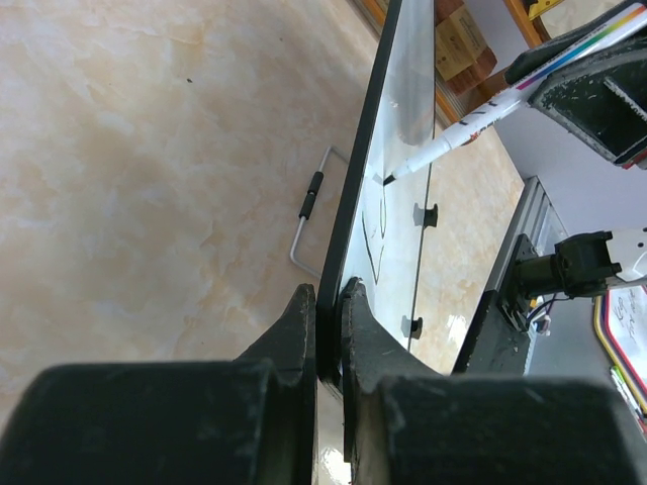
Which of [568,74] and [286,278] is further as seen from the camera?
[286,278]

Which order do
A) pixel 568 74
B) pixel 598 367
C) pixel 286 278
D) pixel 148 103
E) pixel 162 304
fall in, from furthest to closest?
pixel 598 367, pixel 286 278, pixel 148 103, pixel 162 304, pixel 568 74

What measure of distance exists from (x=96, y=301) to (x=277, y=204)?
0.171 metres

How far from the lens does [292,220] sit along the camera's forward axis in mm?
375

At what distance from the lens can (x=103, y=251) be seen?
10.26 inches

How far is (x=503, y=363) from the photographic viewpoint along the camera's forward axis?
0.555 metres

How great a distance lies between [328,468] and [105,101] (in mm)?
340

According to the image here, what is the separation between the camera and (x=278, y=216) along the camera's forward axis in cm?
36.5

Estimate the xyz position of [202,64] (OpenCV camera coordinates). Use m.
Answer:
(-0.113, -0.161, 0.352)

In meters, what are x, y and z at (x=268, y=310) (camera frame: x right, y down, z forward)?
(-0.051, 0.057, 0.333)

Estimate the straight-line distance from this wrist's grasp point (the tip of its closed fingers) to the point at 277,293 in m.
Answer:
0.200

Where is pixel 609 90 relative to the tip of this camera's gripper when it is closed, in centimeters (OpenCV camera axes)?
(12.7, -8.9, 2.9)

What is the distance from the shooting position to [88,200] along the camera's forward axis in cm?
26.2

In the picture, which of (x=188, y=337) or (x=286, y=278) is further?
(x=286, y=278)

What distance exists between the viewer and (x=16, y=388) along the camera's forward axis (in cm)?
21.5

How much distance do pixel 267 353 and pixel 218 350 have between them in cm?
23.0

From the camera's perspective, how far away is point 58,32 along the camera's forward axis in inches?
10.89

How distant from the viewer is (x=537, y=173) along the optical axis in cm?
86.1

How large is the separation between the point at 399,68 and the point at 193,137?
19.5 centimetres

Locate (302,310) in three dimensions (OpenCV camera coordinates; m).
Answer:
(-0.007, 0.019, 0.113)

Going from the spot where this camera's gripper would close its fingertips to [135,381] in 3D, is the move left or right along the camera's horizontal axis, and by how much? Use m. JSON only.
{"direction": "left", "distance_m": 0.018}

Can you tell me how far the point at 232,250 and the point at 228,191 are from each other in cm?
5.1

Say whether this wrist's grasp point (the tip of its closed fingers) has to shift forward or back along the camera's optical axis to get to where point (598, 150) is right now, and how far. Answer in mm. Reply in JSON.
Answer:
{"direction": "forward", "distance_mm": 49}

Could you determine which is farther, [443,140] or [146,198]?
[146,198]

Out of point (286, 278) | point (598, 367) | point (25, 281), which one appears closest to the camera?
point (25, 281)

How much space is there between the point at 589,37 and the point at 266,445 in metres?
0.203

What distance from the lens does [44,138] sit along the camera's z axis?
25.4cm
